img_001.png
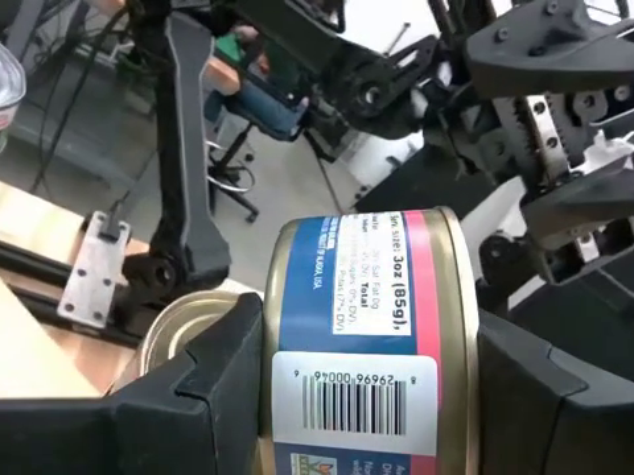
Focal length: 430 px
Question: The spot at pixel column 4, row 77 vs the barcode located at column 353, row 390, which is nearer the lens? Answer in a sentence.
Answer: The barcode located at column 353, row 390 is nearer the lens.

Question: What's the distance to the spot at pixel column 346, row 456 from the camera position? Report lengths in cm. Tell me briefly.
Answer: Depth: 8 cm.

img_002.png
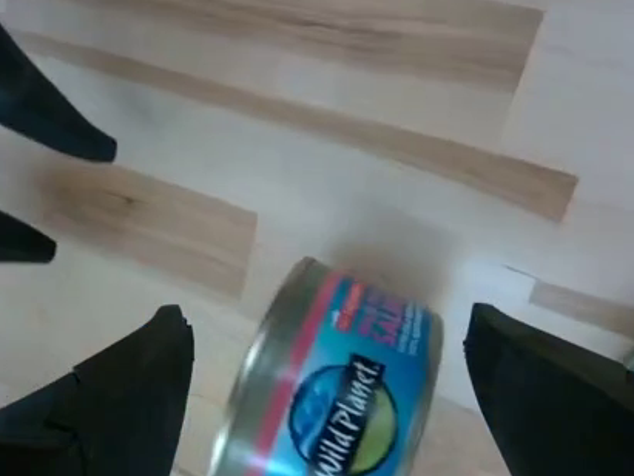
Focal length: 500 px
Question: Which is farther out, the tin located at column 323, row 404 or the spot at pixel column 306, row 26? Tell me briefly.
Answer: Farther: the spot at pixel column 306, row 26

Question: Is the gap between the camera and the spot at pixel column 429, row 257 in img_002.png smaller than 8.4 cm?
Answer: no

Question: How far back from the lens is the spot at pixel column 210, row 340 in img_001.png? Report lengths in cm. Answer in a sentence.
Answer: It's roughly 8 cm from the lens.

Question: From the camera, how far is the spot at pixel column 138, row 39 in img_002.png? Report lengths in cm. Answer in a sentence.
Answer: I'd estimate 19 cm.

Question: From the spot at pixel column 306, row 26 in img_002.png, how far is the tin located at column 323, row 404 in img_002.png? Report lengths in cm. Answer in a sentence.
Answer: I'd say 12 cm.

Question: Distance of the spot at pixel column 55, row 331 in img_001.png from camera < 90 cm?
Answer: yes

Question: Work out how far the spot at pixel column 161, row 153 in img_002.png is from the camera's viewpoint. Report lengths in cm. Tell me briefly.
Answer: Around 20 cm.

